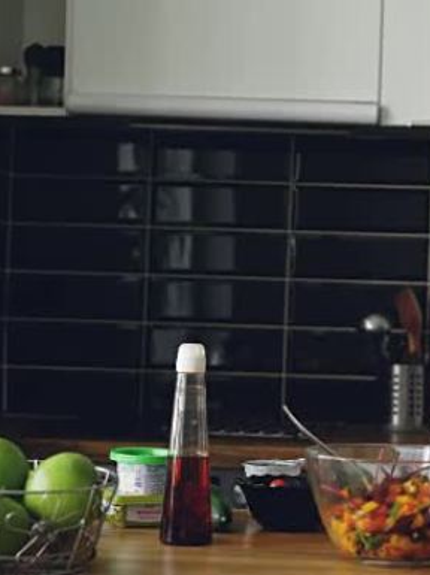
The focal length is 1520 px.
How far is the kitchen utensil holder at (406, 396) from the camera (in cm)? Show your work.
Opposite edges: (407, 362), (406, 431)
Real size ≈ 14.4 cm
Size in the image = sqrt((407 - 406)^2 + (431 - 362)^2) = 69 px
Distance from the camera = focal length * real size / size in the image = 1520 * 14.4 / 69 = 317.2 cm
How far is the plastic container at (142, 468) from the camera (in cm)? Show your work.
Opposite edges: (109, 457), (167, 457)
Real size ≈ 6.7 cm
Size in the image = 167 - 109 = 58 px
Distance from the camera = focal length * real size / size in the image = 1520 * 6.7 / 58 = 175.6 cm
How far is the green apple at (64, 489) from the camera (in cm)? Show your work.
Opposite edges: (60, 452), (60, 527)
Real size ≈ 7.2 cm
Size in the image = 527 - 452 = 75 px
Distance from the camera = focal length * real size / size in the image = 1520 * 7.2 / 75 = 145.9 cm
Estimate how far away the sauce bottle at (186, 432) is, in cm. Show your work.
Opposite edges: (187, 343), (186, 546)
Real size ≈ 21.5 cm
Size in the image = sqrt((187 - 186)^2 + (546 - 343)^2) = 203 px
Distance from the camera = focal length * real size / size in the image = 1520 * 21.5 / 203 = 161.0 cm
